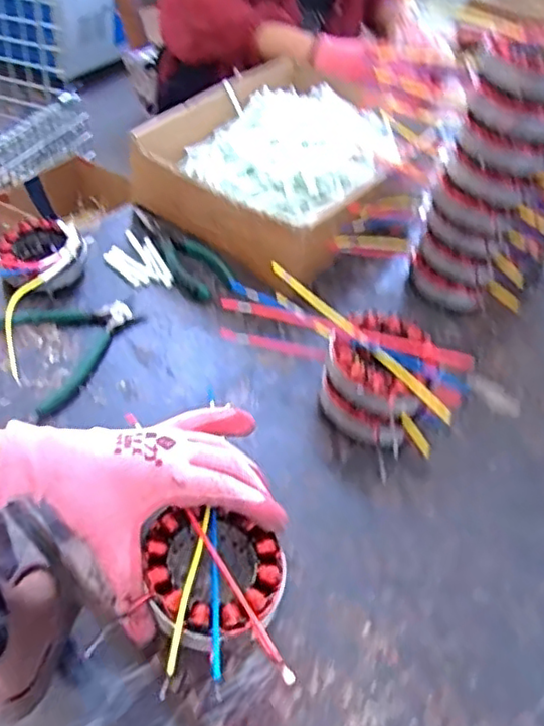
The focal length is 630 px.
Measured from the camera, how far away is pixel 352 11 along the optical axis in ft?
3.705

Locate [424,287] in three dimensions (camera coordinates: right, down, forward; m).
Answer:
(0.155, -0.083, 0.677)

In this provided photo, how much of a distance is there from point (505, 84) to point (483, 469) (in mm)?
302

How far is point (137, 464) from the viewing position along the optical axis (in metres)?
0.397

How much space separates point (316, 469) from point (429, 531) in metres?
0.090

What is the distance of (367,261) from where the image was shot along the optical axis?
27.78 inches

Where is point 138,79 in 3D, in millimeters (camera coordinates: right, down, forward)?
(-275, -587, 1218)

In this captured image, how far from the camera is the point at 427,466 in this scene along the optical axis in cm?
53.4

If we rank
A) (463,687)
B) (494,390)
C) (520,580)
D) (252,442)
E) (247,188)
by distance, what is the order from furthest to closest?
(247,188), (494,390), (252,442), (520,580), (463,687)

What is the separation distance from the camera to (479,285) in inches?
25.18

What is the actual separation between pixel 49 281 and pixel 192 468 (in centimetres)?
27.3

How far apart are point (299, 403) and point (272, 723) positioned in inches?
9.39

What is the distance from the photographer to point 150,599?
394 millimetres

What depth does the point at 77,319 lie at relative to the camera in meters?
0.585

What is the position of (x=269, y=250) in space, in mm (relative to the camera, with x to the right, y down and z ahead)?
(-3, -113, 621)

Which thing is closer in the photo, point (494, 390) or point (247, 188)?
point (494, 390)

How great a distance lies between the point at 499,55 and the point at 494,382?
28.2cm

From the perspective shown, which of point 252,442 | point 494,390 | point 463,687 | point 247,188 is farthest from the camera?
point 247,188

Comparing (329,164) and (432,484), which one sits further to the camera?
(329,164)

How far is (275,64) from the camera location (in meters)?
0.800

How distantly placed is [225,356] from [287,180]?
0.792 ft

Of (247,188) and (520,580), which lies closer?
(520,580)

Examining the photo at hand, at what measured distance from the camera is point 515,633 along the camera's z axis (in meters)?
0.461
